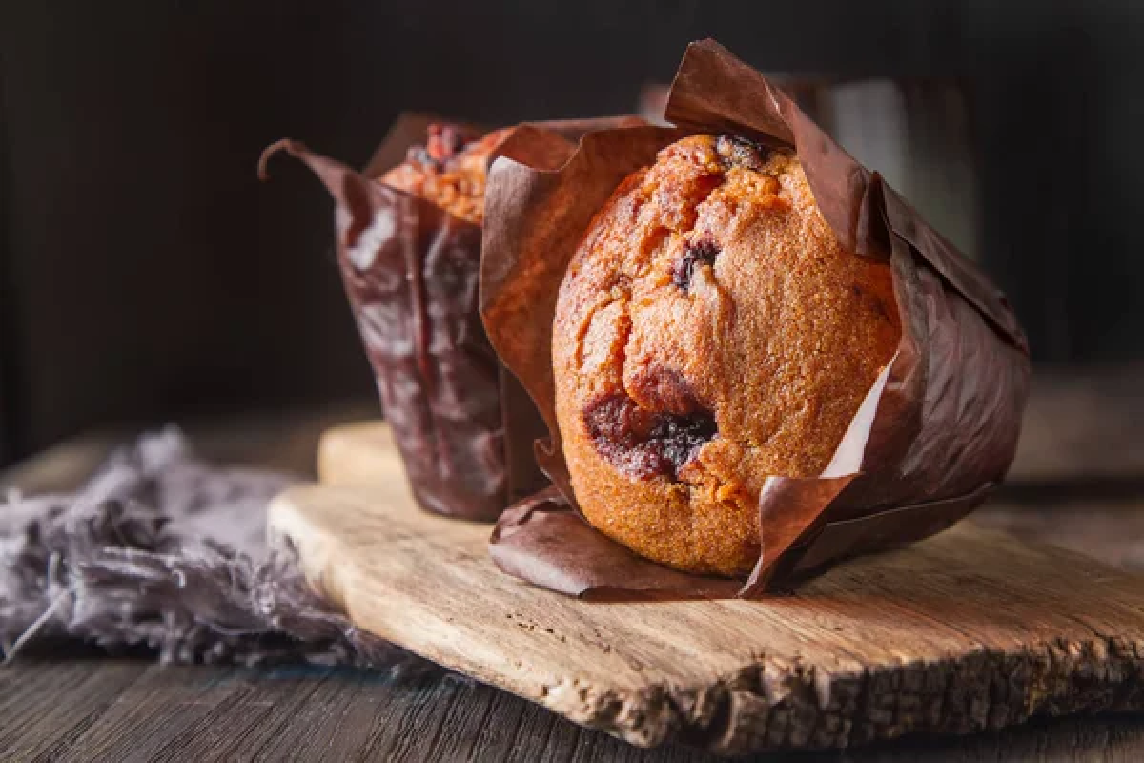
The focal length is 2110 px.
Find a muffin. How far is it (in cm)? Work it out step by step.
Location: (712, 350)
Endpoints: (658, 559), (761, 147)
Size in the image = √((761 - 658)² + (559 - 147)²) = 425 px
True size ≈ 7.2 cm
Distance = focal length × true size / size in the image = 2110 × 7.2 / 425 = 35.7 cm
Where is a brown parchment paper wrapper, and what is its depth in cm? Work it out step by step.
Location: (891, 430)
Endpoints: (487, 216), (1005, 468)
Size in the image = √((1005 - 487)² + (468 - 216)²) = 576 px
True size ≈ 9.9 cm
Distance = focal length × true size / size in the image = 2110 × 9.9 / 576 = 36.3 cm
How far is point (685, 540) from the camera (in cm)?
36.7
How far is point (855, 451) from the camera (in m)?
0.341
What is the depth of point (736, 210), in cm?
35.7
